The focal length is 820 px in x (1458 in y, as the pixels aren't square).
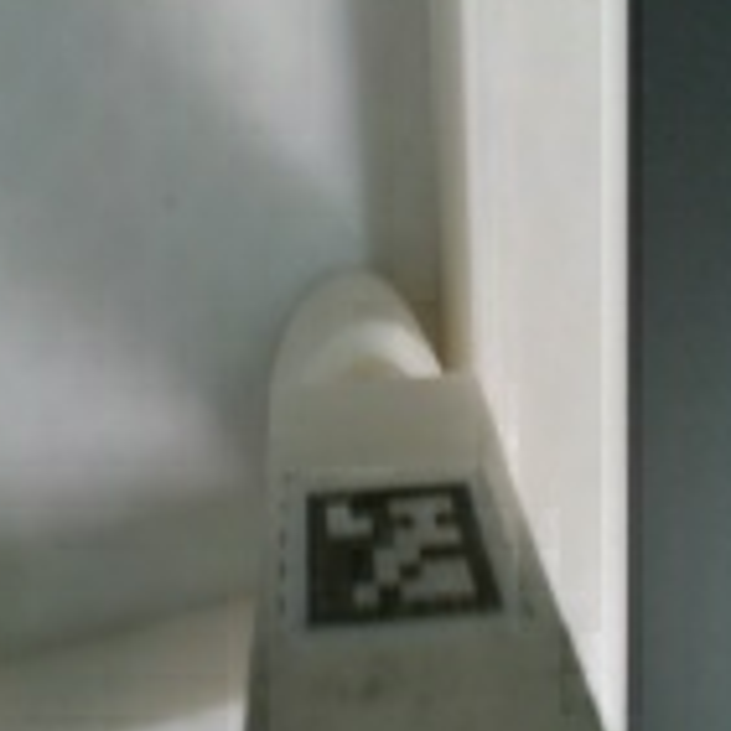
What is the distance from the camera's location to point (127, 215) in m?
0.15

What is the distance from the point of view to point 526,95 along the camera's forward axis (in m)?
0.13

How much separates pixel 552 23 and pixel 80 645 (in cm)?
11.1

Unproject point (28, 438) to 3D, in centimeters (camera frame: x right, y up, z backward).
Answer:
(-6.5, -0.8, -15.7)

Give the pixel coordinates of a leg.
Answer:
(396, 572)

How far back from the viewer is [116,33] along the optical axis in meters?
0.15

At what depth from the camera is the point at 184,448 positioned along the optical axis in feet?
0.53

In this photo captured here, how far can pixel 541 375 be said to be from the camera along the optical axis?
13.9cm

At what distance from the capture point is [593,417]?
0.14m

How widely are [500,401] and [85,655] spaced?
0.09 m

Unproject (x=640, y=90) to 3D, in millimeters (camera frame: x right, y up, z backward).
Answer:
(55, 31, -164)

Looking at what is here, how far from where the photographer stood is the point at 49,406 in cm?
15.7

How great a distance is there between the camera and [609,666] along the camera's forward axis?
0.15m

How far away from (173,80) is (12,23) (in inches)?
1.10
